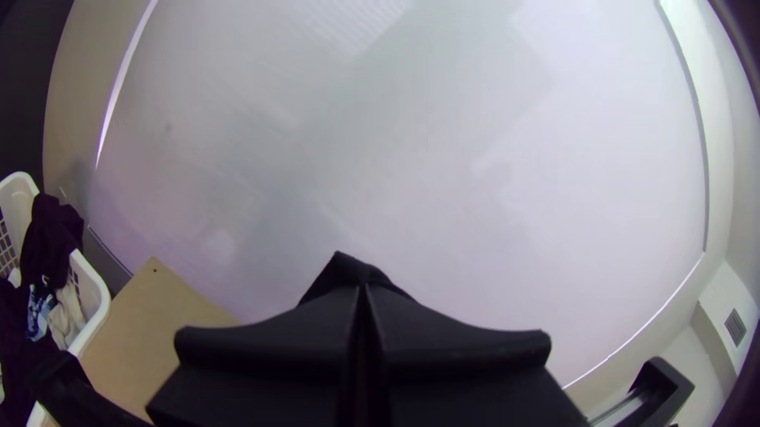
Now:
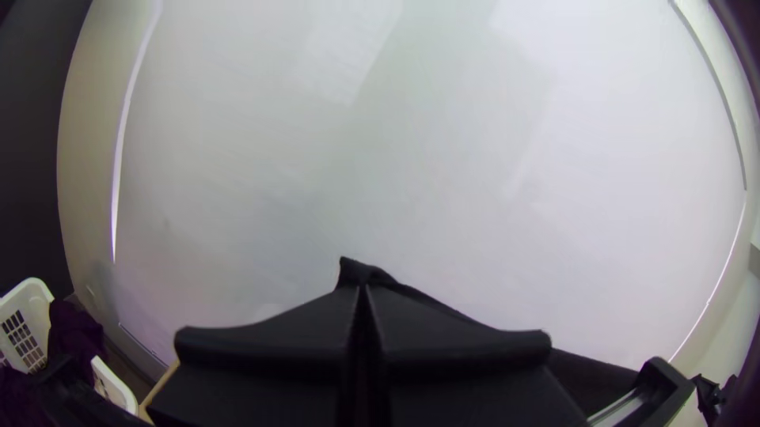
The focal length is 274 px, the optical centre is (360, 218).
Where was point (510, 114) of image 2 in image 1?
[486, 99]
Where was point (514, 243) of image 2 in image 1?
[465, 203]
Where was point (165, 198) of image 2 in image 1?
[167, 105]
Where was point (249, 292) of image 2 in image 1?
[229, 201]
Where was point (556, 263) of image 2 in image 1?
[497, 230]
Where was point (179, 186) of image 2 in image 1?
[184, 96]
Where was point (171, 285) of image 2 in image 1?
[152, 189]
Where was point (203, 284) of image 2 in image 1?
[186, 189]
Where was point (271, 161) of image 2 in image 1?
[277, 88]
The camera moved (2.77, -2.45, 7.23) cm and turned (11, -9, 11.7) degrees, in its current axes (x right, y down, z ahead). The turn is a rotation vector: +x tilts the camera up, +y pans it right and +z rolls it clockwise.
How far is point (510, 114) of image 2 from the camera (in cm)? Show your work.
In image 1: (486, 99)
Lens distortion: too large to triangulate
Depth ≈ 31.0 cm
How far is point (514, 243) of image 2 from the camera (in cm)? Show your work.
In image 1: (465, 203)
Lens distortion: too large to triangulate
Depth ≈ 36.0 cm
